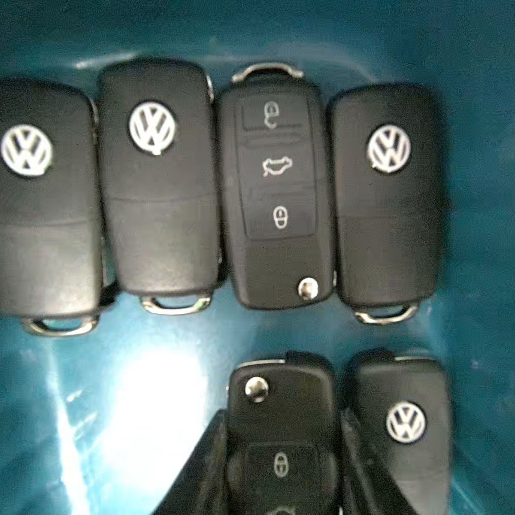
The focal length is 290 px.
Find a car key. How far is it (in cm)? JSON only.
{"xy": [280, 401], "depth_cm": 7.8}
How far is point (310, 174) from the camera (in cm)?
7.5
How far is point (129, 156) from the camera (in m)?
0.074
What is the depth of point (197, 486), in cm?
6.3
